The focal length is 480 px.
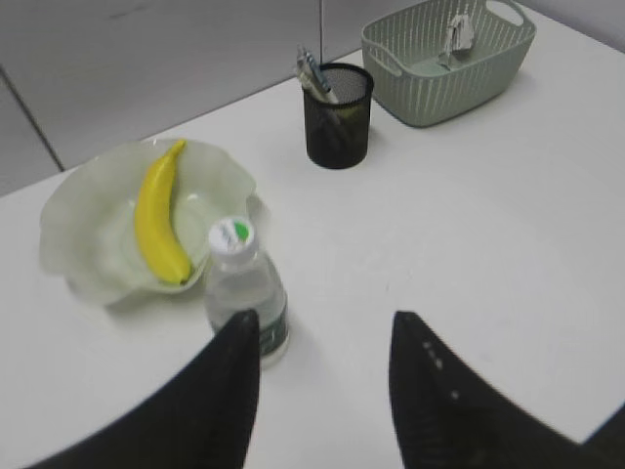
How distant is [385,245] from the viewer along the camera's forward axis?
51.1 centimetres

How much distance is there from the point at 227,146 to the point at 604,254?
0.45 meters

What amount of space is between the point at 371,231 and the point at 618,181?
29.6cm

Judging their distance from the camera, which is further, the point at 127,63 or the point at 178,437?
the point at 127,63

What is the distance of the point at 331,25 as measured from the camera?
701 millimetres

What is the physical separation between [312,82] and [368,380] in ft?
1.04

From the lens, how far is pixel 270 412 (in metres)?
0.41

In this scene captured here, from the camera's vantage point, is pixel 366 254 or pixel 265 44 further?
pixel 265 44

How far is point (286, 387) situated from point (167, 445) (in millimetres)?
372

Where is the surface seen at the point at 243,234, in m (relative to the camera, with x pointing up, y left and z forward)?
(-0.011, 0.045, 0.313)

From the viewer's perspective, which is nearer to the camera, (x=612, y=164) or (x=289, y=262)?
(x=289, y=262)

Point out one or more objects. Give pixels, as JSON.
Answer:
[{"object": "water bottle", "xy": [244, 293]}]

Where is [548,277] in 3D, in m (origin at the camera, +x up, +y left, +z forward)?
(-0.061, -0.235, 0.481)

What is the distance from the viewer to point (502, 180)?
0.57 m

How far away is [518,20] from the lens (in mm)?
700

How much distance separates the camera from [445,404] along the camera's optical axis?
0.08 meters

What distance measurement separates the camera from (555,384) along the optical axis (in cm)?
41.6

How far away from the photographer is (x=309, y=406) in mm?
407
